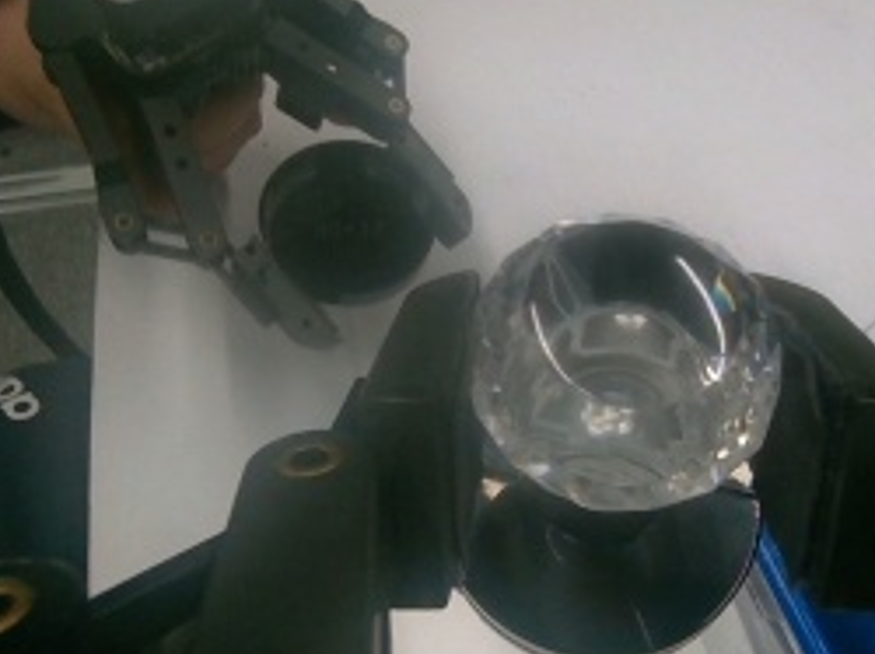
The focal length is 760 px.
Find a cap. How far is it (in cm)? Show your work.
Location: (348, 222)
Opposite edges: (260, 222), (432, 222)
Apparent size = 432 - 260 = 172 px
Actual size ~ 5.2 cm
Distance = focal length * actual size / apparent size = 760 * 5.2 / 172 = 23.0 cm
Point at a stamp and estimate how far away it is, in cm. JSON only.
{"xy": [628, 354], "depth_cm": 8.8}
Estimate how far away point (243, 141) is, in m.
0.281
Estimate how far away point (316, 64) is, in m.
0.238
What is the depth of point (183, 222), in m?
0.218
